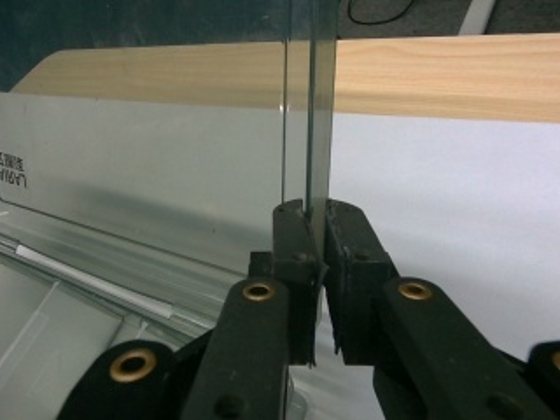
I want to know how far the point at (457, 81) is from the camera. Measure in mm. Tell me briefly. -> 226mm from the camera.
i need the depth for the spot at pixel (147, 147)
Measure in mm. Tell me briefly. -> Close to 148mm.
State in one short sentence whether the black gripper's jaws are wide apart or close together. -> The gripper's jaws are close together, around the edge of a clear panel.
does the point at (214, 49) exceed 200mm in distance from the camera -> No
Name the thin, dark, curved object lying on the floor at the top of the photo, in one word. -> Cable
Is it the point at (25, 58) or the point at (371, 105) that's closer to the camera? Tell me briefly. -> The point at (25, 58) is closest.
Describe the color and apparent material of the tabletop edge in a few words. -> Light tan wood grain
